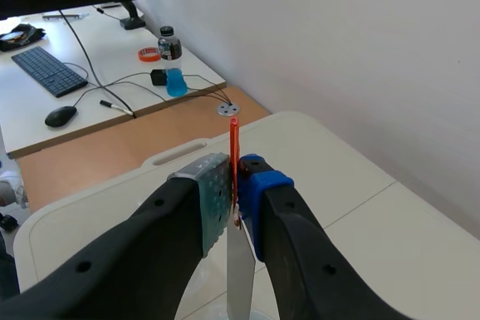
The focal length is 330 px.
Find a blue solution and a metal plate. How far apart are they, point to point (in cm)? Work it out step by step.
Blue solution: pixel (176, 86), depth ≈ 109.9 cm
Metal plate: pixel (224, 109), depth ≈ 107.0 cm
Gap in the image plane ≈ 18.7 cm
Depth gap = 109.9 − 107.0 = 2.9 cm
Distance = √(gap in the image plane² + depth gap²) = √(18.7² + 2.9²) = 18.9 cm
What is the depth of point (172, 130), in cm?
98.2
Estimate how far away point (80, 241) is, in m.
0.45
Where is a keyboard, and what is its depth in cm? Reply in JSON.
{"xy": [38, 63], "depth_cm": 121.1}
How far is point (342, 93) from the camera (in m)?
0.78
